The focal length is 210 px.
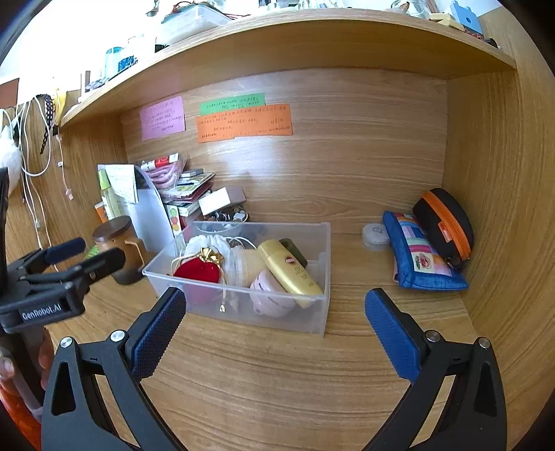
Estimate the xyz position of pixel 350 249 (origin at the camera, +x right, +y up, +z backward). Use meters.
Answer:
(0.150, -0.036, -0.401)

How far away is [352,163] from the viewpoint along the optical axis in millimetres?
380

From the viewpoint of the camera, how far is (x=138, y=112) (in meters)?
0.413

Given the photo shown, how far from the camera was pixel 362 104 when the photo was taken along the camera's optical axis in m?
0.317

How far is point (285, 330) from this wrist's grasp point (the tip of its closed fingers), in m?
0.161

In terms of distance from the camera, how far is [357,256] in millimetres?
383

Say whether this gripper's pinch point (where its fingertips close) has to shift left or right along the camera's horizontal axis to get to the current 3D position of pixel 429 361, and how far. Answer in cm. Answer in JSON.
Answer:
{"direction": "right", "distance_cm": 5.2}

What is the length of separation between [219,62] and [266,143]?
19.4 centimetres

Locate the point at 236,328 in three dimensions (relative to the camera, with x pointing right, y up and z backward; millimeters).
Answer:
(-50, -131, -267)

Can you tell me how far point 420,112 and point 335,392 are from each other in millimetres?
462

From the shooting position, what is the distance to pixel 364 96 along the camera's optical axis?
0.308 meters

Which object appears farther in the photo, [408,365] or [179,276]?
[179,276]

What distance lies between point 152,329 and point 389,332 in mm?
97

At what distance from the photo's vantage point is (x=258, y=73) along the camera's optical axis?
1.058ft

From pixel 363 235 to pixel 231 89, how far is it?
39.7cm

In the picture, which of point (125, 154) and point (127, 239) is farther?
point (125, 154)

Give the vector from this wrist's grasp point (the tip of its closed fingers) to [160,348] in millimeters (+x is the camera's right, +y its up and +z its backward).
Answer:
(-48, -12, 59)

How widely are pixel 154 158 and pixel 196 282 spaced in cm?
40.1

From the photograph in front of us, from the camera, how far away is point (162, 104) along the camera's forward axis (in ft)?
1.294

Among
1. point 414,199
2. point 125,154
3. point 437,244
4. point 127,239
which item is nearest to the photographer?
point 437,244

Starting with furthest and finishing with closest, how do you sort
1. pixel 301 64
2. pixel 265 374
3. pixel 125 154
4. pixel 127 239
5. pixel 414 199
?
1. pixel 125 154
2. pixel 414 199
3. pixel 127 239
4. pixel 301 64
5. pixel 265 374

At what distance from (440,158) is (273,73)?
36.2 centimetres

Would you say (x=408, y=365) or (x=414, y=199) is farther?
(x=414, y=199)

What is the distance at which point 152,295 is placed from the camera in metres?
0.325

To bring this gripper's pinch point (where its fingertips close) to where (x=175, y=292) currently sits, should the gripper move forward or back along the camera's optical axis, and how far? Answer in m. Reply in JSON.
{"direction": "back", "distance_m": 0.035}

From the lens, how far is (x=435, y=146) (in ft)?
1.005

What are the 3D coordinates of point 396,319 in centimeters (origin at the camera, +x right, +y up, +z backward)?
(5.1, -3.6, -7.3)
